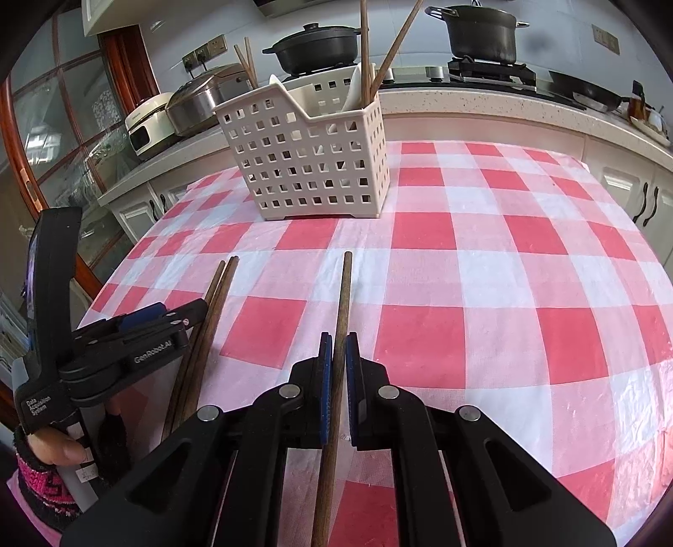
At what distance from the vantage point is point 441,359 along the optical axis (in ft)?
0.459

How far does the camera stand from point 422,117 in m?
0.364

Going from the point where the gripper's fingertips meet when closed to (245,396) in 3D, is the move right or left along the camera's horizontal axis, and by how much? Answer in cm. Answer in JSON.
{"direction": "left", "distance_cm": 6.1}

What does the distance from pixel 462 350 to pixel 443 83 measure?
50.4 cm

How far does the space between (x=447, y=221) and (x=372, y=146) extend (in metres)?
0.098

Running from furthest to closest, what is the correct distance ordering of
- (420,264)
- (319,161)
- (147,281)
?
(147,281)
(319,161)
(420,264)

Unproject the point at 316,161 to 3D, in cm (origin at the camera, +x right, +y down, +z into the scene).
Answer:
(-2.0, -10.7, 22.0)

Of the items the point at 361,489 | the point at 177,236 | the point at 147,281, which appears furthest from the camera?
the point at 177,236

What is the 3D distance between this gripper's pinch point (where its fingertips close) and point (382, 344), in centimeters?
3.8

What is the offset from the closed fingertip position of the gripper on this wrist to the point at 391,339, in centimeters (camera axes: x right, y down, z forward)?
(3.2, 0.2, 2.8)

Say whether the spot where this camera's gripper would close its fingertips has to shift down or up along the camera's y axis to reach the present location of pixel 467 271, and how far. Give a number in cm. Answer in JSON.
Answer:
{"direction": "up", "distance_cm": 4.2}

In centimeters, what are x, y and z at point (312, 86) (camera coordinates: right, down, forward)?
(-2.7, -20.7, 22.4)

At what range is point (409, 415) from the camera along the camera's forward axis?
2.50 inches

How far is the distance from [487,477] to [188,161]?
703mm

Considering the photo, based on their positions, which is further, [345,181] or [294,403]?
[345,181]

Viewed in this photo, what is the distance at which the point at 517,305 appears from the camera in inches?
5.87

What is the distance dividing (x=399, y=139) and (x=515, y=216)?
0.280 m

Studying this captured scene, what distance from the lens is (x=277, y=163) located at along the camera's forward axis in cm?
23.2

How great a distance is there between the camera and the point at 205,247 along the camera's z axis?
0.294 meters

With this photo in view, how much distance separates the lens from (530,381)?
0.369 ft

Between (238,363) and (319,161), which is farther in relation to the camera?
(319,161)

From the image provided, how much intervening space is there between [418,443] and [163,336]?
0.141 m

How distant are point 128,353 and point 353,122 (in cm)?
22.1

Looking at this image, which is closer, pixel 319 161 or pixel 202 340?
pixel 202 340

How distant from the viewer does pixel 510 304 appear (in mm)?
151

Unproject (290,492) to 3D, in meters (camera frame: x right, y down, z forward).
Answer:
(-0.026, 0.114, 0.102)

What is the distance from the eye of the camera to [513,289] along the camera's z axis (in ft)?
0.520
